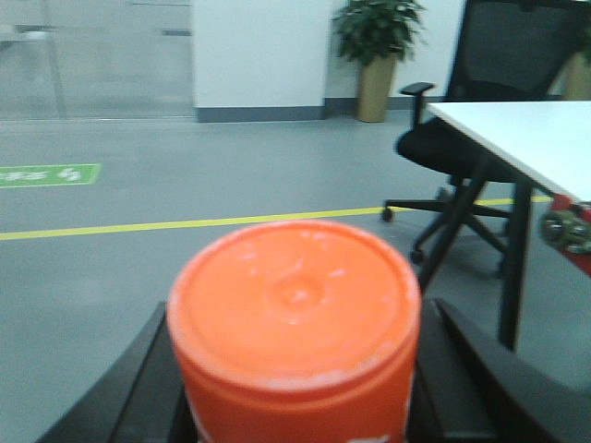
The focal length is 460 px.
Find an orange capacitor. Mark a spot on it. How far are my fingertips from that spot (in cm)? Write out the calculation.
Where the fingertips would meet: pixel (297, 319), depth ≈ 12.0 cm
Orange capacitor: pixel (295, 314), depth ≈ 7.9 cm
Ahead = object depth - fingertip depth = 7.9 - 12.0 = -4.1 cm
Right of the fingertips ≈ 0.0 cm
Down from the fingertips ≈ -1.1 cm
Straight-line distance = √(ahead² + right² + down²) = √((-4.1)² + 0.0² + (-1.1)²) = 4.2 cm
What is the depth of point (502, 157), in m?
1.078
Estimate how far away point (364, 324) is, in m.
0.077
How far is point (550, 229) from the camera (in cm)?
75.9
